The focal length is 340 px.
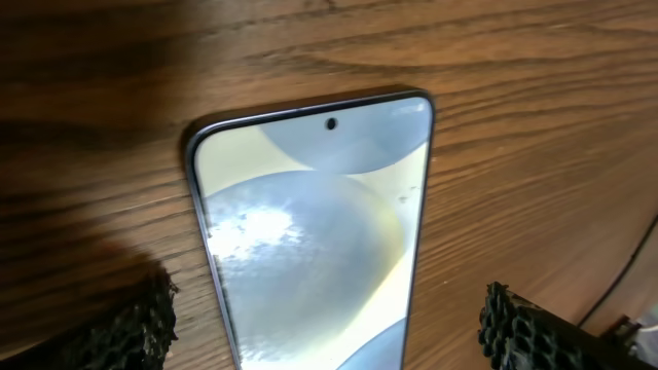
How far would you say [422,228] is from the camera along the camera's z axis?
14.4 cm

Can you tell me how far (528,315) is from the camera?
7.7 cm

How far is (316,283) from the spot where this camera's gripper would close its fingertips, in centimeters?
2.4

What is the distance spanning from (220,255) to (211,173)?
0.026 metres

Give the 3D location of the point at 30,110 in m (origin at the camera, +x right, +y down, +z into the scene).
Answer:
(-0.060, -0.015, 0.066)

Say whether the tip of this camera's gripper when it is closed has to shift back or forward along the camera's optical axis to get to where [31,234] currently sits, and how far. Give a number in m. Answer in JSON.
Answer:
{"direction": "back", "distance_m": 0.020}

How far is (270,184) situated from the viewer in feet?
0.305

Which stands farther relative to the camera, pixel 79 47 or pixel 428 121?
pixel 428 121

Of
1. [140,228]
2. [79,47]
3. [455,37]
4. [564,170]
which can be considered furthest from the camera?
[564,170]

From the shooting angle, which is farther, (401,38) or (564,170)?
(564,170)

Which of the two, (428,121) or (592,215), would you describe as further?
(592,215)

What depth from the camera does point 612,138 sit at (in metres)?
0.200

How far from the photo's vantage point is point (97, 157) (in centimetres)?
7.5

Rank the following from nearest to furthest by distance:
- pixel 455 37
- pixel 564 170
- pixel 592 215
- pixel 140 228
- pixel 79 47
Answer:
pixel 79 47 → pixel 140 228 → pixel 455 37 → pixel 564 170 → pixel 592 215

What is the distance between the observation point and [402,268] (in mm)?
141

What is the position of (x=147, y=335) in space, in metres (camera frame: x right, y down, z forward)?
(-0.047, 0.039, 0.085)

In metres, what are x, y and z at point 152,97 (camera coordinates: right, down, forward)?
(-0.041, -0.020, 0.076)

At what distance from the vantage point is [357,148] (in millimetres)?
103

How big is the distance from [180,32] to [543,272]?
0.865 ft

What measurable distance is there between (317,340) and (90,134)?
0.347ft

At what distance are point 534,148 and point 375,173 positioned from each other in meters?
0.099

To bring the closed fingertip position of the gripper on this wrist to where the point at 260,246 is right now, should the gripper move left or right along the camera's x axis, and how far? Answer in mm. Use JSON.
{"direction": "left", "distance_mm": 20}

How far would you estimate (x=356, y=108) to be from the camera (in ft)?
0.320

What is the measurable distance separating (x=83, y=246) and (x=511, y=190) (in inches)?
6.90

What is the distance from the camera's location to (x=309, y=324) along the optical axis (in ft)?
0.415

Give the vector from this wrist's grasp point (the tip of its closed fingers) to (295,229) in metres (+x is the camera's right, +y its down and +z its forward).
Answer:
(-0.010, -0.020, 0.009)
